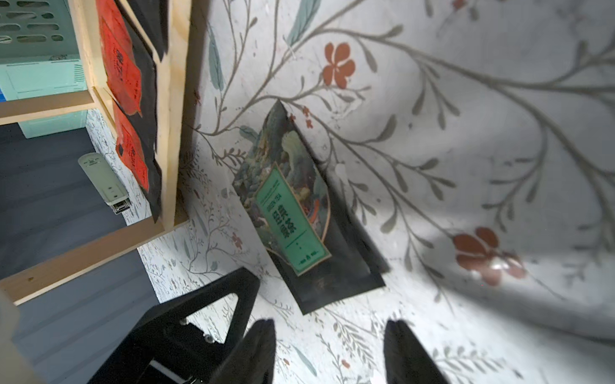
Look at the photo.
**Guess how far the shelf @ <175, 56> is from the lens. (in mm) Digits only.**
141

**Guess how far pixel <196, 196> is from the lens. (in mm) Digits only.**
264

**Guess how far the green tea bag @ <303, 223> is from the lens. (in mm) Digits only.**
141

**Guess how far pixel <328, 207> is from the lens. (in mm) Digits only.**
126

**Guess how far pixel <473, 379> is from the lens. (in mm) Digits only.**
105

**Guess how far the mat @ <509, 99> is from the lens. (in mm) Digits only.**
65

